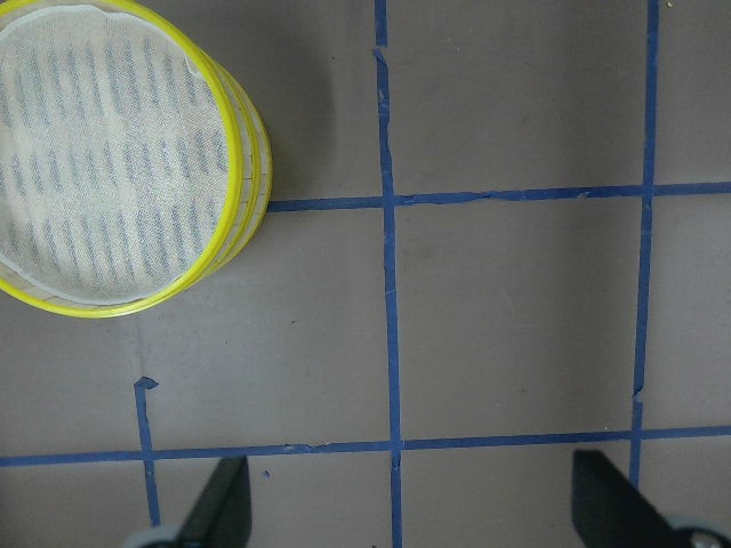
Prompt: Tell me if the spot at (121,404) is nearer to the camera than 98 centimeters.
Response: Yes.

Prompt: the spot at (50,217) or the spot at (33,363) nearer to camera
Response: The spot at (50,217).

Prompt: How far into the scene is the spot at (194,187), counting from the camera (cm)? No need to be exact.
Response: 39 centimeters.

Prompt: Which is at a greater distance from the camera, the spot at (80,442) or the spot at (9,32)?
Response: The spot at (80,442).

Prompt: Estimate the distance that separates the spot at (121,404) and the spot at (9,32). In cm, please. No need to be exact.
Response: 33 centimeters.

